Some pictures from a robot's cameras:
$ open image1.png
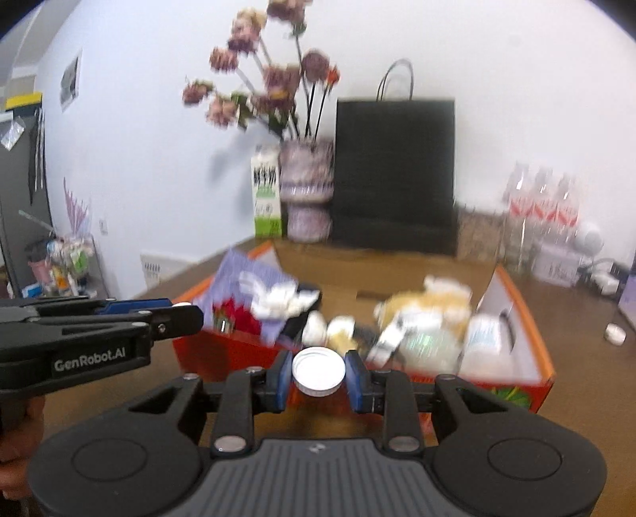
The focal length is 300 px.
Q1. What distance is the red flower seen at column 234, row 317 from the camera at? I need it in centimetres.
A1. 22.8 cm

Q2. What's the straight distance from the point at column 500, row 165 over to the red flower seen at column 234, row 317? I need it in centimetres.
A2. 64.2 cm

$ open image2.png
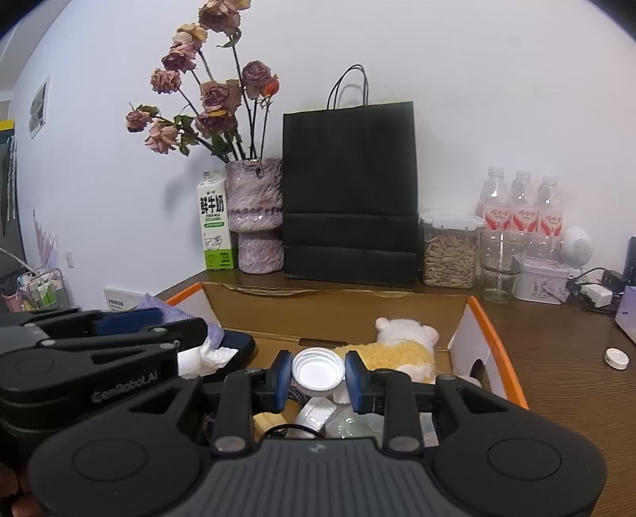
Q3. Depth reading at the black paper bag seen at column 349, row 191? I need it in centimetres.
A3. 50.5 cm

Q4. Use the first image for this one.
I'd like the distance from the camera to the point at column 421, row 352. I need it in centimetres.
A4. 22.7 cm

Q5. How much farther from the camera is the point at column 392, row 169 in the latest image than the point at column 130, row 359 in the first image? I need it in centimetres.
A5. 36.2 cm

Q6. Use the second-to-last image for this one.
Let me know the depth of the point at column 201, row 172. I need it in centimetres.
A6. 88.7 cm

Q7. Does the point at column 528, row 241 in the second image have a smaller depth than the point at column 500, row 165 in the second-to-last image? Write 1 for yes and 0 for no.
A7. 1

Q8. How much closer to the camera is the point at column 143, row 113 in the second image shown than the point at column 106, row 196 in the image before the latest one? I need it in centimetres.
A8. 69.3 cm

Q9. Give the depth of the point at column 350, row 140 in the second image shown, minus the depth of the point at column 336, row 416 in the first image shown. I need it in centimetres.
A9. 24.5 cm

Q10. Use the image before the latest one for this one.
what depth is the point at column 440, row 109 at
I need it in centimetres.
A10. 45.4 cm

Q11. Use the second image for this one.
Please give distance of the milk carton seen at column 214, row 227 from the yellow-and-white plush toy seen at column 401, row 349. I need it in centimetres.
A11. 55.0 cm

